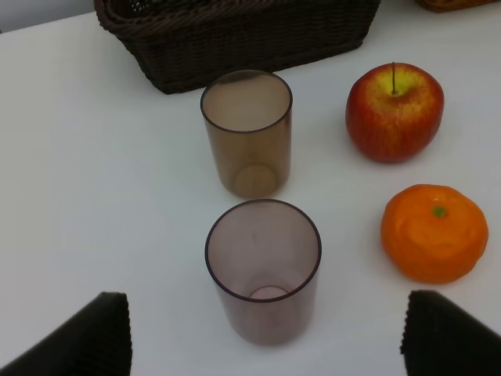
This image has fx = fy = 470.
[request] By how much should the gripper move forward to bring its tips level with the apple at pixel (394, 114)?
[reply] Around 29.5 cm forward.
[request] In the left-right direction, how far is the apple at pixel (394, 114) from the fingers?
[reply] Estimate: 11.7 cm to the right.
